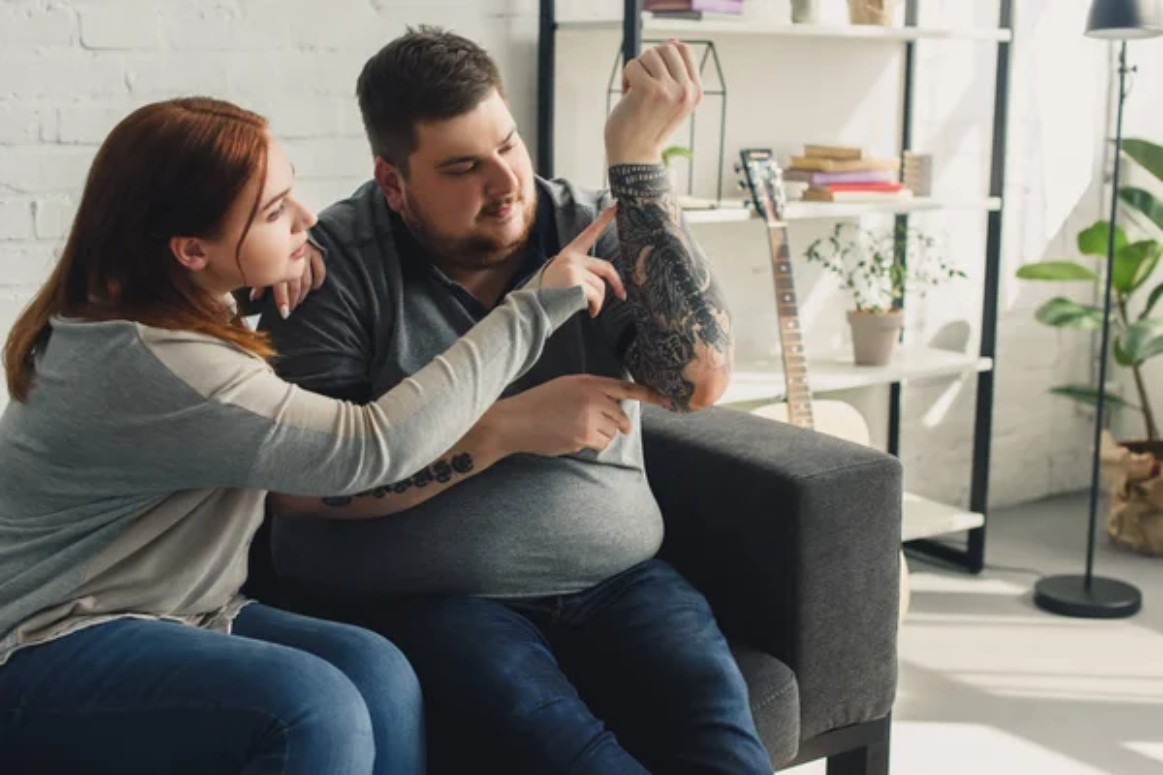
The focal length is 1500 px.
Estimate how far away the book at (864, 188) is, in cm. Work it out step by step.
Edge pixels: (824, 186), (903, 186)
Physical size ≈ 16.9 cm
Apparent size = 903 - 824 = 79 px
Distance = focal length * physical size / apparent size = 1500 * 16.9 / 79 = 320.9 cm
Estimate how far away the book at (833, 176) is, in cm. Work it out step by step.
Edge pixels: (783, 176), (896, 178)
Physical size ≈ 24.0 cm
Apparent size = sqrt((896 - 783)^2 + (178 - 176)^2) = 113 px
Distance = focal length * physical size / apparent size = 1500 * 24.0 / 113 = 318.6 cm
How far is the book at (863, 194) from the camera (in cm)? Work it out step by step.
Edge pixels: (802, 194), (910, 193)
Physical size ≈ 22.9 cm
Apparent size = sqrt((910 - 802)^2 + (194 - 193)^2) = 108 px
Distance = focal length * physical size / apparent size = 1500 * 22.9 / 108 = 318.1 cm
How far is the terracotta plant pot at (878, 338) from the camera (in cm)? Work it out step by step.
Edge pixels: (875, 311), (875, 366)
Physical size ≈ 12.3 cm
Apparent size = 366 - 311 = 55 px
Distance = focal length * physical size / apparent size = 1500 * 12.3 / 55 = 335.5 cm
